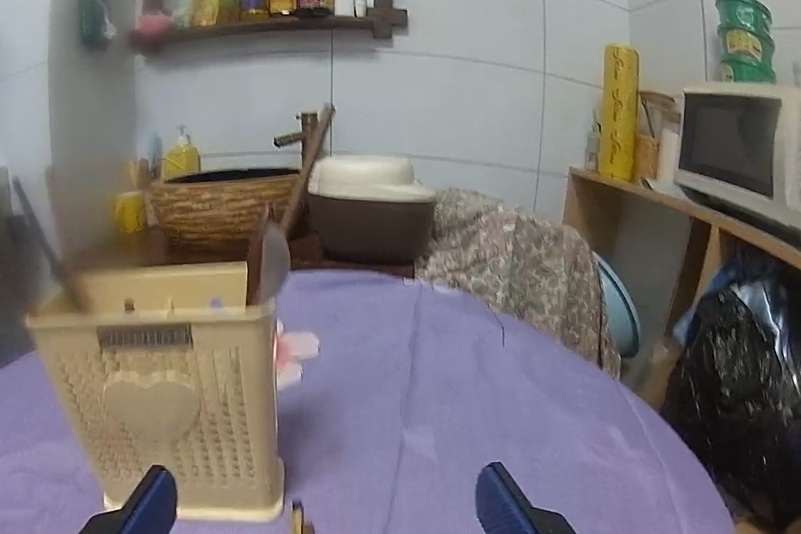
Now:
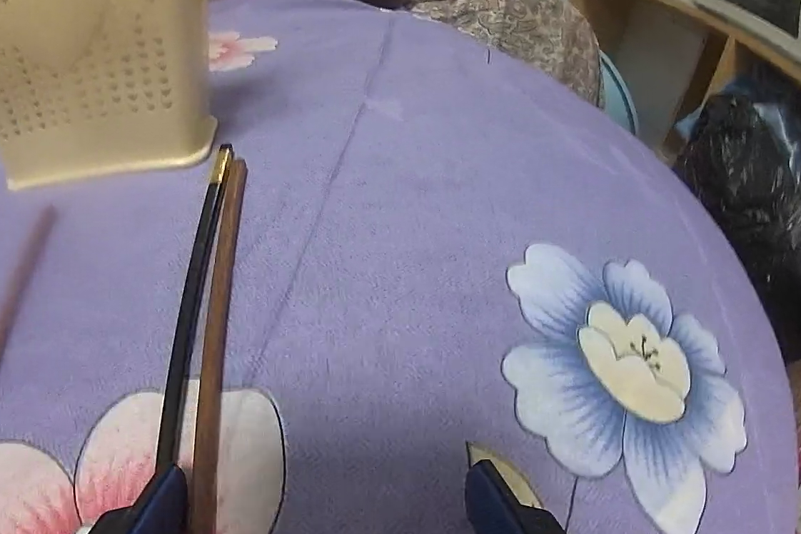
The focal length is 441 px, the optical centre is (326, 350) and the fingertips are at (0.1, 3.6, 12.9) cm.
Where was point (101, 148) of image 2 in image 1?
[195, 500]
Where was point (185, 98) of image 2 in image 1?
[265, 468]
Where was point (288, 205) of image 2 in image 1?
out of view
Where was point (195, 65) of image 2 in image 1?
[272, 439]
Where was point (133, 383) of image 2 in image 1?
out of view
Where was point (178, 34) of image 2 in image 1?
[261, 426]
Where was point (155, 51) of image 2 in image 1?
[242, 438]
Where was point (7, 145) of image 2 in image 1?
[106, 477]
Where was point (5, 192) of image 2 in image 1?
[102, 508]
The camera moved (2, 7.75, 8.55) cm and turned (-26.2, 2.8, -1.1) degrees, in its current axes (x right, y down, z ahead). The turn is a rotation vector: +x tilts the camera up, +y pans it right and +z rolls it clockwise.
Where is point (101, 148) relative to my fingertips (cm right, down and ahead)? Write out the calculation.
Same point in image 1: (195, 500)
Lens distortion: too large to triangulate
Depth ≈ 19.9 cm
Right of the camera ≈ -12.2 cm
Down from the camera ≈ -11.0 cm
From the fingertips = (right, down, depth) − fingertips = (-12.2, -11.0, 19.9) − (0.1, 3.6, 12.9) = (-12.3, -14.6, 7.0) cm
Between the fingers? no
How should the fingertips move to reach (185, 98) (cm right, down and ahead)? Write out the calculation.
Same point in image 1: (265, 468)
Lens distortion: too large to triangulate
Depth ≈ 18.6 cm
Right of the camera ≈ -7.0 cm
Down from the camera ≈ -12.6 cm
From the fingertips = (right, down, depth) − fingertips = (-7.0, -12.6, 18.6) − (0.1, 3.6, 12.9) = (-7.1, -16.2, 5.7) cm
Between the fingers? no
